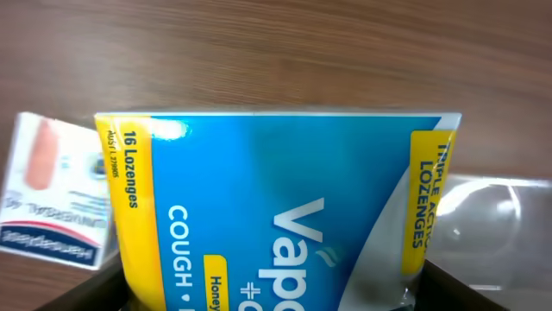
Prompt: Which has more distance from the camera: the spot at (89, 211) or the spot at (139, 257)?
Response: the spot at (89, 211)

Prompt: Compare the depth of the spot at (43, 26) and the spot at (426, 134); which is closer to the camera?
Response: the spot at (426, 134)

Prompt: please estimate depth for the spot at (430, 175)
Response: 65 mm

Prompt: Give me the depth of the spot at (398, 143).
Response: 63 mm

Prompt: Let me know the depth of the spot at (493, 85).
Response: 278 mm

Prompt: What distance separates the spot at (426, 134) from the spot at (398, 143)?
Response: 7 mm

